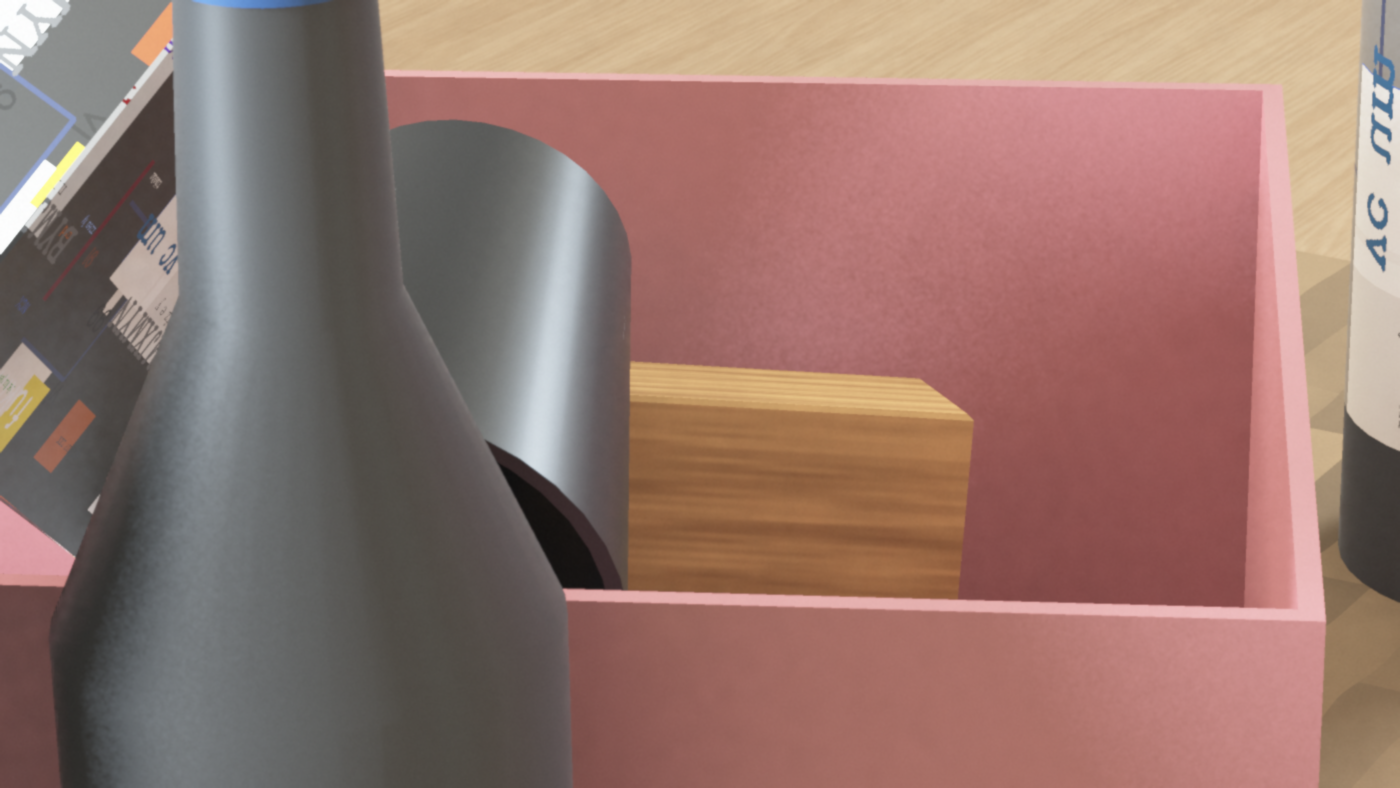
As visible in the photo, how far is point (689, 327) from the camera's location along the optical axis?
93.8cm

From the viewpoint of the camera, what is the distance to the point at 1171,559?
948 millimetres

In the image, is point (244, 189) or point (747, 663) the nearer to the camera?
point (244, 189)

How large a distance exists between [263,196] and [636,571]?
0.717 ft

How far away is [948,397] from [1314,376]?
29.2 cm

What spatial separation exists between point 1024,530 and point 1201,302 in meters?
0.065

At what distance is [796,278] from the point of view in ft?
3.054

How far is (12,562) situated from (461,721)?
1.254ft

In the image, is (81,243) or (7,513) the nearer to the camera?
(81,243)

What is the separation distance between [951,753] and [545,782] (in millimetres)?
81

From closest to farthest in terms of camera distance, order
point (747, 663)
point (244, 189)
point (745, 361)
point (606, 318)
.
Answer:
1. point (244, 189)
2. point (747, 663)
3. point (606, 318)
4. point (745, 361)

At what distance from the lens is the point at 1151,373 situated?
0.931 m

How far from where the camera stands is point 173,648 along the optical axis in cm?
60.8

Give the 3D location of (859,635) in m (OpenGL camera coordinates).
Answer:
(0.025, -0.038, -0.678)

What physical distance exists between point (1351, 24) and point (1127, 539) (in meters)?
3.593

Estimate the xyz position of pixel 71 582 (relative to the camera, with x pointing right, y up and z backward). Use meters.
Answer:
(-0.091, -0.027, -0.630)

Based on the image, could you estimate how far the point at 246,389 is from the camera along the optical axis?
60.6 cm

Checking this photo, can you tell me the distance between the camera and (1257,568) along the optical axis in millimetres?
868

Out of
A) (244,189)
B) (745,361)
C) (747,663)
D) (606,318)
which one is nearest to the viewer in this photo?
(244,189)

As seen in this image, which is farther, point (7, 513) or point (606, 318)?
point (7, 513)

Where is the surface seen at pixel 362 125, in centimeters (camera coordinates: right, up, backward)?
(-4.7, 3.7, -60.1)

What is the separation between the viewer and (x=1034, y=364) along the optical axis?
0.933 metres

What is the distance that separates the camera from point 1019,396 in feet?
3.072
